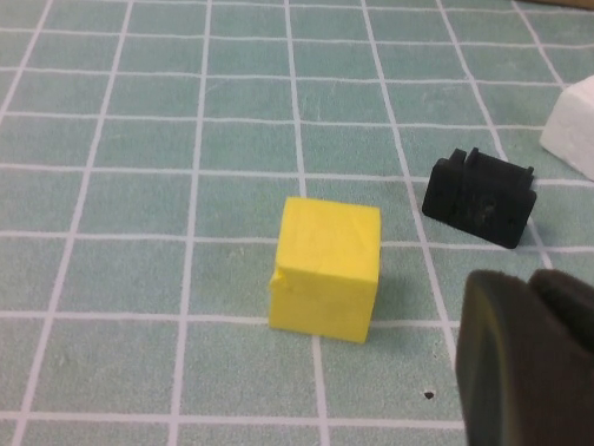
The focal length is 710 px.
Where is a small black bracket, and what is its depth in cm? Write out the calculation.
Pixel: (479, 192)
Endpoints: (466, 232), (494, 157)
Span in the image = sqrt((494 - 466)**2 + (232 - 157)**2) = 80 px
Actual span ~ 3.3 cm
Depth = focal length * actual span / span in the image = 710 * 3.3 / 80 = 29.3 cm
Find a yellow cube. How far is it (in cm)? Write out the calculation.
Pixel: (324, 281)
Endpoints: (315, 334), (337, 202)
Span in the image = sqrt((337 - 315)**2 + (334 - 202)**2) = 134 px
Actual span ~ 4.8 cm
Depth = focal length * actual span / span in the image = 710 * 4.8 / 134 = 25.4 cm
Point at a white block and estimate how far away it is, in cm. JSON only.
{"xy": [586, 132], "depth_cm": 32.0}
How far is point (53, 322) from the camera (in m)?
0.260
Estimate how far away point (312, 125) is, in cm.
35.4
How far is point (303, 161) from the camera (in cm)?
33.4
